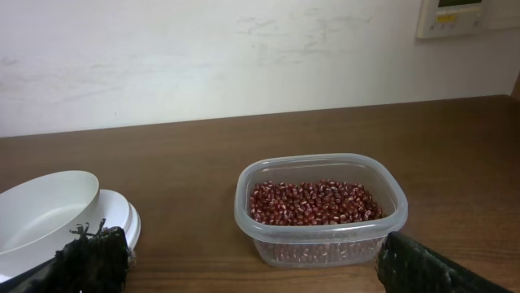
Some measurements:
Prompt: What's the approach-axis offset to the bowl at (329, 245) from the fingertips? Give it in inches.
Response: 4.2 inches

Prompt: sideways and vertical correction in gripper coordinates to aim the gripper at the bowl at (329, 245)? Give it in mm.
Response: 63 millimeters to the right; 107 millimeters down

